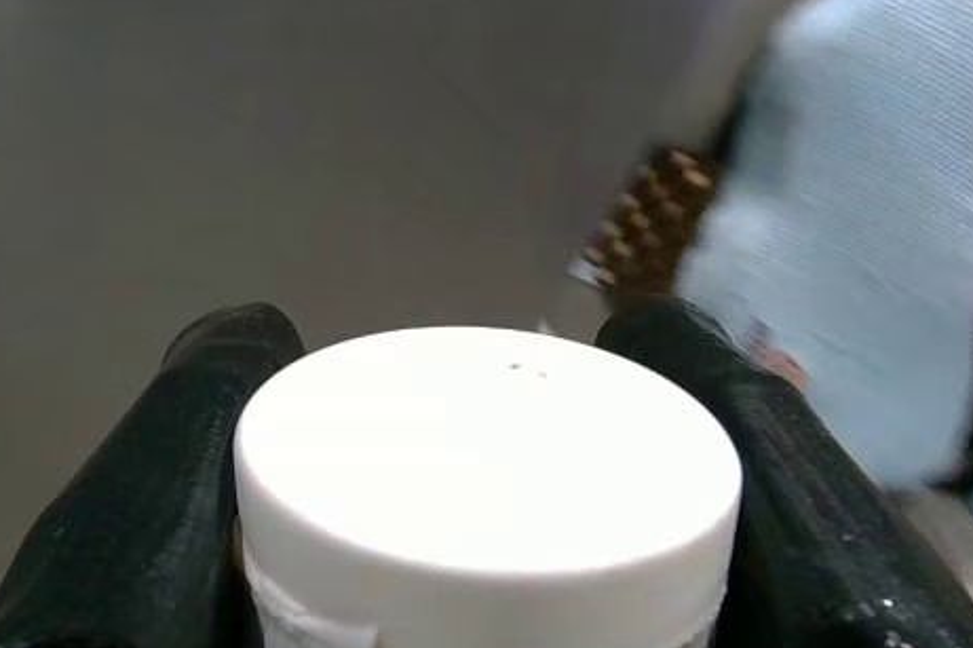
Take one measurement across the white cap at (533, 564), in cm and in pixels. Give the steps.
True span: about 3.4 cm
Opposite edges: (243, 564), (729, 564)
Span in pixels = 729 - 243 = 486 px
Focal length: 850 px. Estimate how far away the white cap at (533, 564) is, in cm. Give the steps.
Depth = focal length * true span / span in pixels = 850 * 3.4 / 486 = 5.9 cm
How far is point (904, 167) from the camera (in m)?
0.709
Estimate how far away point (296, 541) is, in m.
0.056
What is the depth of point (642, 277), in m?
0.851
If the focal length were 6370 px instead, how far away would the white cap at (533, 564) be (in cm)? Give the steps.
Depth = focal length * true span / span in pixels = 6370 * 3.4 / 486 = 44.6 cm
